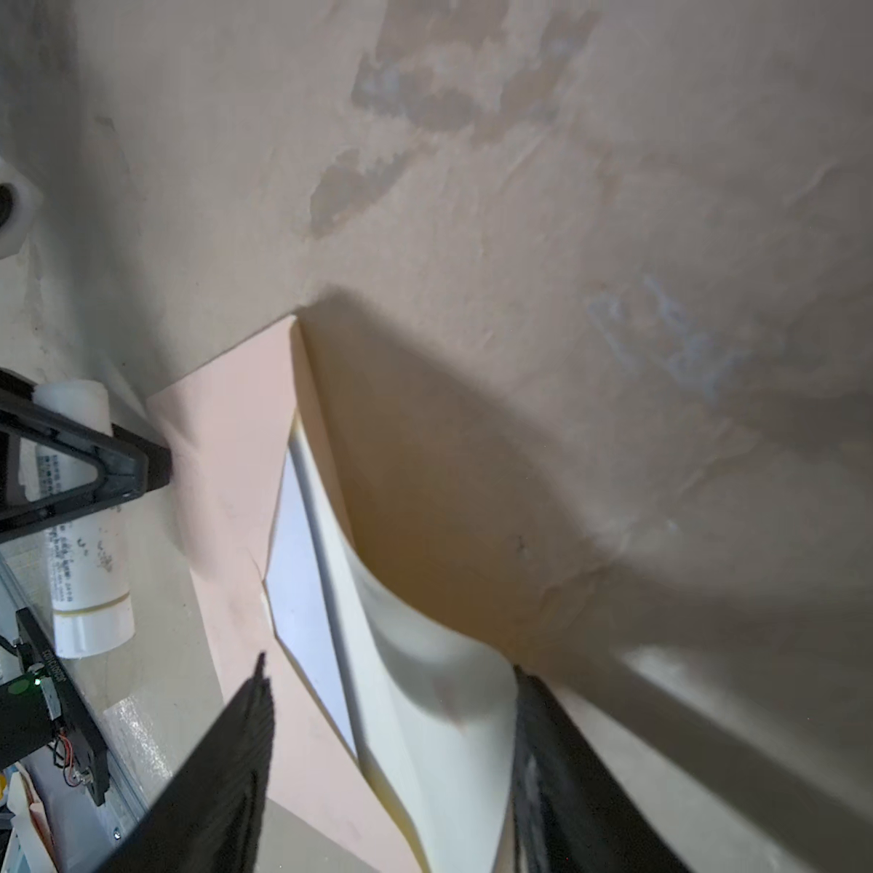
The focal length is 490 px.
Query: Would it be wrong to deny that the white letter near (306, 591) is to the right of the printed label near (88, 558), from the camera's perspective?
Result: Yes.
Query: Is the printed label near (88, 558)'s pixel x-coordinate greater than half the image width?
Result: No.
